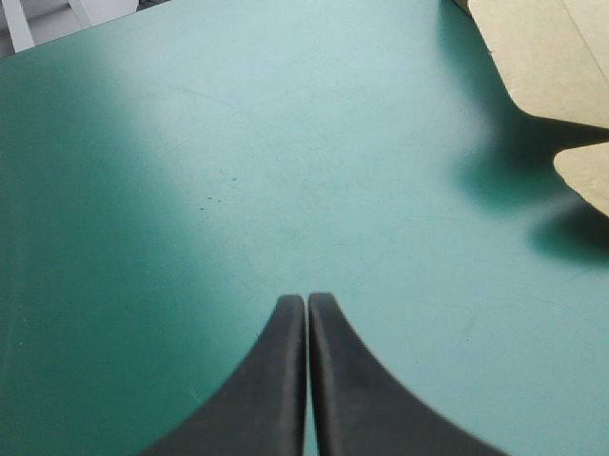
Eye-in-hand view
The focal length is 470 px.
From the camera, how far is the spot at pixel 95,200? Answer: 45.4 centimeters.
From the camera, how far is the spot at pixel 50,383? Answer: 33.5 centimeters.
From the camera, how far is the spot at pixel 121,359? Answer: 34.1 centimeters.
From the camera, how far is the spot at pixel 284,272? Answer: 37.6 centimeters.
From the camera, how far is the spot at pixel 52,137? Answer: 53.0 centimeters.
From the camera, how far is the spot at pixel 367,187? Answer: 42.7 centimeters.
